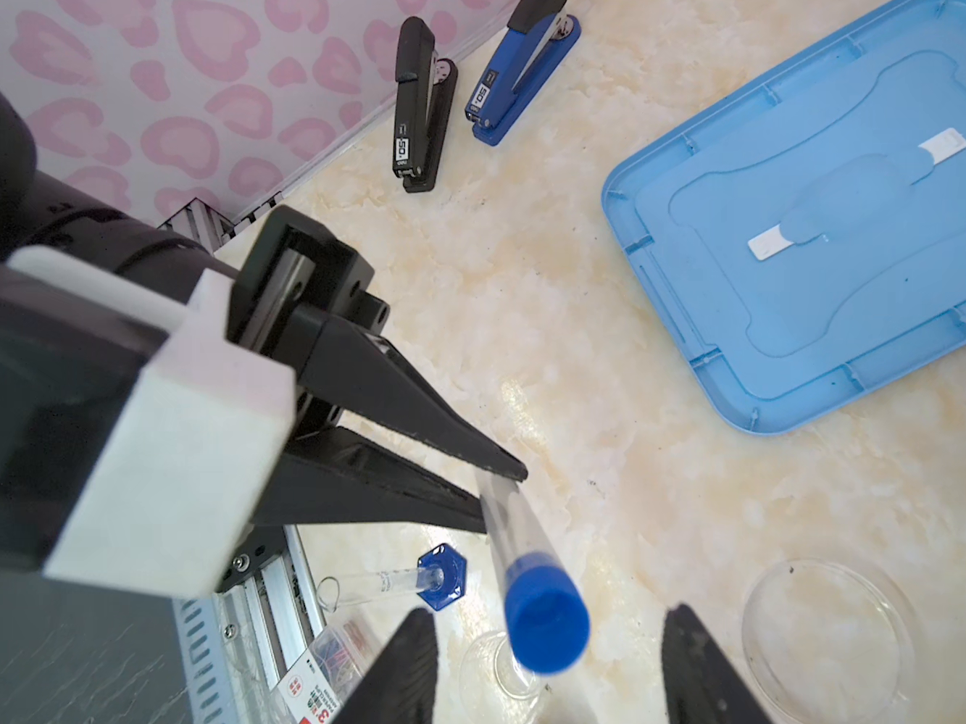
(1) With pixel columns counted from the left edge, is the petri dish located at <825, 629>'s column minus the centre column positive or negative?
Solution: positive
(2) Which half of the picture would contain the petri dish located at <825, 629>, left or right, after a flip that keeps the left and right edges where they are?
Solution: right
